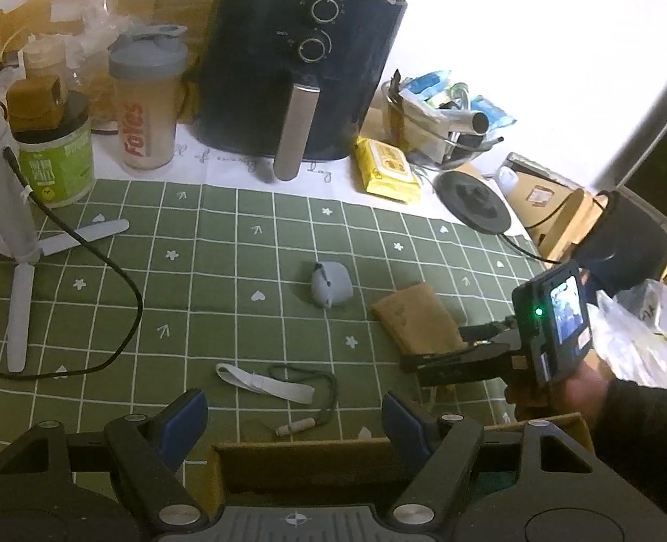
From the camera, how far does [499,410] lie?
430 millimetres

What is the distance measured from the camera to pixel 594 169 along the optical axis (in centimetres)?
109.4

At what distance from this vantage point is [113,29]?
0.515m

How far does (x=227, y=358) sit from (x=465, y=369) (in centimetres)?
22.4

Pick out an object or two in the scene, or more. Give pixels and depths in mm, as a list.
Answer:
- cardboard box [298, 463]: 191 mm

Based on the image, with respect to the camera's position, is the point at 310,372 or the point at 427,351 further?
the point at 427,351

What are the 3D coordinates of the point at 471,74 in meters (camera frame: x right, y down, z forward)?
(0.347, -0.488, 0.851)

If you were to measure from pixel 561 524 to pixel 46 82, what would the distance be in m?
0.471

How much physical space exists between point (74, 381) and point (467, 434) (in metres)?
0.342

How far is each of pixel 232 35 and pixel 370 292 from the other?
14.36 inches

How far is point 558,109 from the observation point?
0.925 meters

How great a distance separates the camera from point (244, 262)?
0.441m

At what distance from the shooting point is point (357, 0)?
0.391m

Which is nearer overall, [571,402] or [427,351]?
[571,402]

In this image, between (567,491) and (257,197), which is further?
(257,197)

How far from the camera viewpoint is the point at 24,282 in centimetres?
30.8

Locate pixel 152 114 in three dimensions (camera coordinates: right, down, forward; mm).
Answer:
(-206, -188, 404)

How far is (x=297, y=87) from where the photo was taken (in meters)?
0.429
